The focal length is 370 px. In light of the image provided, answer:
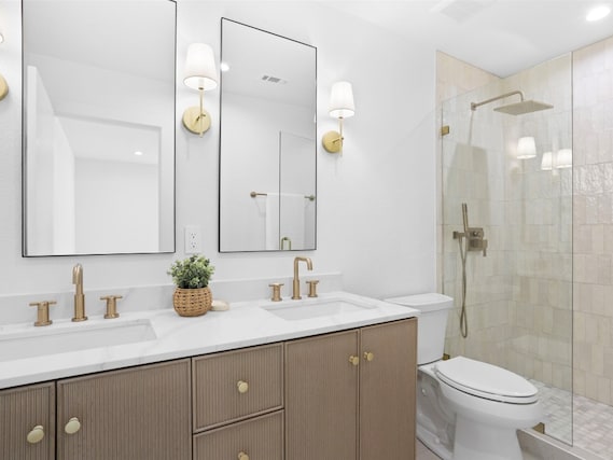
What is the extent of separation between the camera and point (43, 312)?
1.26 meters

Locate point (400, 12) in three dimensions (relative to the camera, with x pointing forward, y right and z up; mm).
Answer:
(2049, 527, 1223)

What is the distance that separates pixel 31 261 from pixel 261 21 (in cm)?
145

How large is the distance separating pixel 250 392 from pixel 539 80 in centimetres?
216

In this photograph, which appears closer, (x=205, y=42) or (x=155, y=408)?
(x=155, y=408)

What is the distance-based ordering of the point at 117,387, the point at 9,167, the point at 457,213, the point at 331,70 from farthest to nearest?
the point at 457,213 > the point at 331,70 > the point at 9,167 > the point at 117,387

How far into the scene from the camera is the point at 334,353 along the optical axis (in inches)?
52.5

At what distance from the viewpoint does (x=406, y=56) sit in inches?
91.2

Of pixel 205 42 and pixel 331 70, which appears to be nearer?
pixel 205 42

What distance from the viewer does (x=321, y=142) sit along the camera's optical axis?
6.43 feet

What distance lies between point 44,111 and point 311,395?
141 centimetres

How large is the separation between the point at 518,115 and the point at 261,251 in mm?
1621

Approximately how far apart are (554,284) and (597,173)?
97cm

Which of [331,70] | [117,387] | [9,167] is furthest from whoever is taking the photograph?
[331,70]

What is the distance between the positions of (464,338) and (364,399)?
118cm

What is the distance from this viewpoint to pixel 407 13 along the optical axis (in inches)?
80.9

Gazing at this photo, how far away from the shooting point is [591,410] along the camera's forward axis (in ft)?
7.49

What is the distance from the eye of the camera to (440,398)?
6.41 ft

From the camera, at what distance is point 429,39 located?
2.32m

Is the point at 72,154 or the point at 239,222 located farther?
the point at 239,222

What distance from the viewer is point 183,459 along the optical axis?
3.45 ft

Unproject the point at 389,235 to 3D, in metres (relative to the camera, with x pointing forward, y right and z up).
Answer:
(2.23, 0.51, -0.03)

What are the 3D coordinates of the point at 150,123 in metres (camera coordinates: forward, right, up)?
(1.53, -0.65, 0.44)
